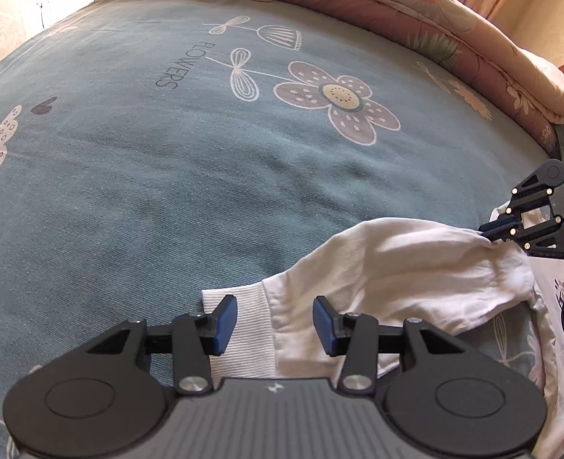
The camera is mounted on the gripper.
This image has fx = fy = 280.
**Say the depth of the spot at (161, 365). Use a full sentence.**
The spot at (161, 365) sits 0.141 m from the camera.

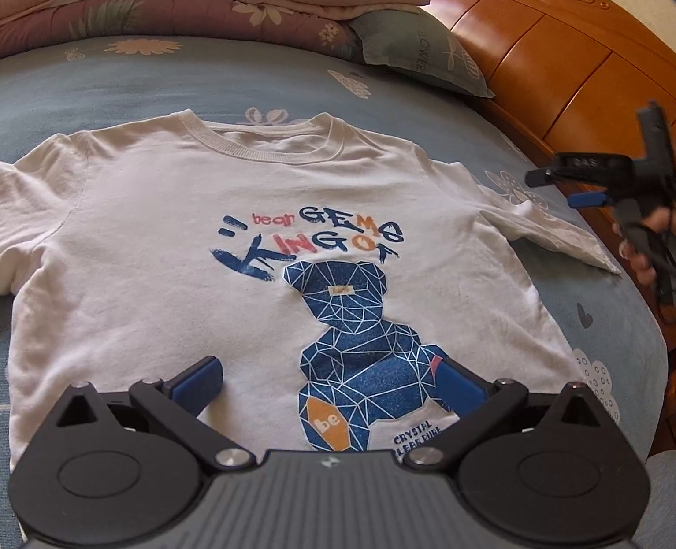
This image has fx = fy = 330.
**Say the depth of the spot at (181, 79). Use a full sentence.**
The spot at (181, 79) sits 0.347 m from the camera.

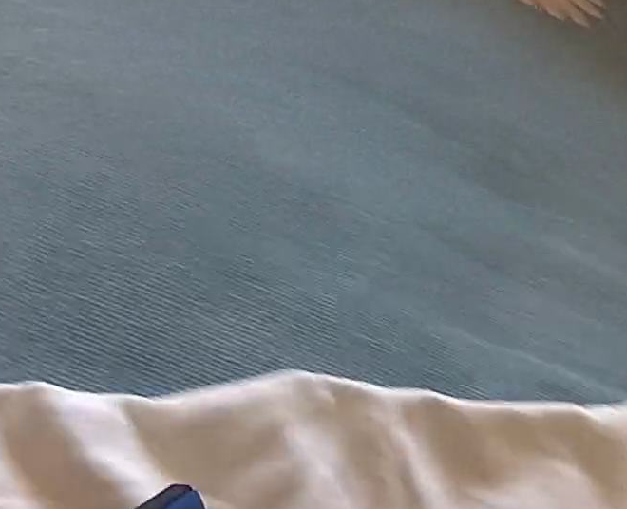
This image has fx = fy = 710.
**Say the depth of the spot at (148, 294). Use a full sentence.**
The spot at (148, 294) sits 0.200 m from the camera.

